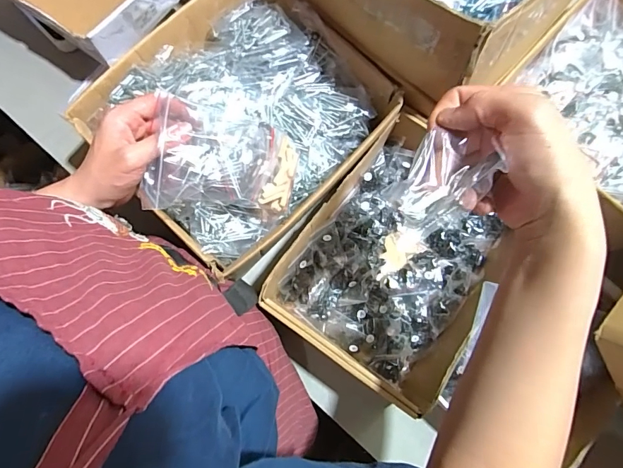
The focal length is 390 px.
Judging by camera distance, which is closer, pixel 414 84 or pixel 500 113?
pixel 500 113

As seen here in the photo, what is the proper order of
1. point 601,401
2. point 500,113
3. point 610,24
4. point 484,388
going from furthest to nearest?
point 610,24 → point 601,401 → point 484,388 → point 500,113

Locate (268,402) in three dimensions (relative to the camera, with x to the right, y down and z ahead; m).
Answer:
(-0.035, 0.136, 0.318)

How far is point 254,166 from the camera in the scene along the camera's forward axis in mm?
405

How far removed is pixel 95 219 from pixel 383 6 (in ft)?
1.102

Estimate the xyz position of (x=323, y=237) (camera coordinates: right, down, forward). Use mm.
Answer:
(15, 4, 501)

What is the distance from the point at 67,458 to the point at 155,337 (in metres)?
0.075

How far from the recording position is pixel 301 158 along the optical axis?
488 mm

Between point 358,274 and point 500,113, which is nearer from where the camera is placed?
point 500,113

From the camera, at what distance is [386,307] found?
1.665ft

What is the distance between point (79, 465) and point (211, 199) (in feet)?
0.933

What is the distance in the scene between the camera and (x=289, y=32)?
0.475m

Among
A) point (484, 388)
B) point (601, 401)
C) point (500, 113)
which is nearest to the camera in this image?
point (500, 113)

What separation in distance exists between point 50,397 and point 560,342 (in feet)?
0.918

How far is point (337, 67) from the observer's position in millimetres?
506

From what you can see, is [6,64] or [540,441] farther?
[6,64]

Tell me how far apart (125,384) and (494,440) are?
0.230 metres

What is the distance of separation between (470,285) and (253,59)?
383mm

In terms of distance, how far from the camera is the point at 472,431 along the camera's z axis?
0.269 m

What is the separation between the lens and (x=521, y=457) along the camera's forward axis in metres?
0.250

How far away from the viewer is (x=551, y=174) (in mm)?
234

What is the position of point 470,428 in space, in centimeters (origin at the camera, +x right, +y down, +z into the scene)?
(10.9, 13.3, 27.1)

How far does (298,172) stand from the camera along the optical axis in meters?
0.488
